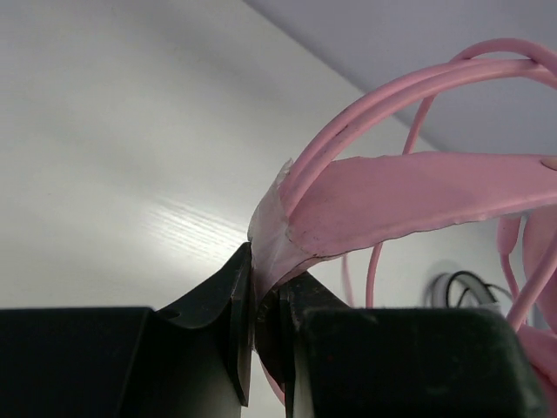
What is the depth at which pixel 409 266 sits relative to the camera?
1.846 feet

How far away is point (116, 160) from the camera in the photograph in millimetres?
347

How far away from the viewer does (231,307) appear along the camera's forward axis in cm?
8.1

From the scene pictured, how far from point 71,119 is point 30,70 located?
0.054m

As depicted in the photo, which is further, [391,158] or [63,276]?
[63,276]

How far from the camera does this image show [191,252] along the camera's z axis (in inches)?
14.75

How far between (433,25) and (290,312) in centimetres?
48.9

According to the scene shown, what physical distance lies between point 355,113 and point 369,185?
24 millimetres

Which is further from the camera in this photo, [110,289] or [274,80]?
[274,80]

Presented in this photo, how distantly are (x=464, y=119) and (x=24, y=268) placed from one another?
643 mm

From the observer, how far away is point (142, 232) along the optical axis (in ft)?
1.150

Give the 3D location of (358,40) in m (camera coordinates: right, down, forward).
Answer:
(0.111, -0.249, 0.487)

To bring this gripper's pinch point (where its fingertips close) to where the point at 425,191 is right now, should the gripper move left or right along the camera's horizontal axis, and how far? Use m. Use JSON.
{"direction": "right", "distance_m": 0.050}

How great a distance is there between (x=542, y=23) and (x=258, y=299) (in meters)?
0.503

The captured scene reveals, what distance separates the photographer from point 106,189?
1.110 feet

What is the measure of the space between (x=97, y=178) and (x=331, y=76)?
14.60 inches

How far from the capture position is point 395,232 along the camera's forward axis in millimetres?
98

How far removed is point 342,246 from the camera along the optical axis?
0.319 feet

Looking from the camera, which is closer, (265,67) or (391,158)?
(391,158)

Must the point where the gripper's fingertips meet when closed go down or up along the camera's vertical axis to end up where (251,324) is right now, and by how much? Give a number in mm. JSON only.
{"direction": "down", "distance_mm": 21}

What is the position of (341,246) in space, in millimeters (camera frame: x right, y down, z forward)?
(17, 9, 97)

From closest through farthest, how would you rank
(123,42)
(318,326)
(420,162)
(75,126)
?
(318,326), (420,162), (75,126), (123,42)

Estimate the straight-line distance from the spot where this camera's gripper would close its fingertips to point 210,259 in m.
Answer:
0.249

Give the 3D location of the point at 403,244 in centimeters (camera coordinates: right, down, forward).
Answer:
(20.3, 5.0, 56.2)

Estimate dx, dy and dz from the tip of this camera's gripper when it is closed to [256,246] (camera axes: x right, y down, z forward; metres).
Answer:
(-0.002, -0.006, -0.036)

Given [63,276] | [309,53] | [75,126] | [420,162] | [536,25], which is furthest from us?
[309,53]

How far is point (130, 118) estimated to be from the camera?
360 mm
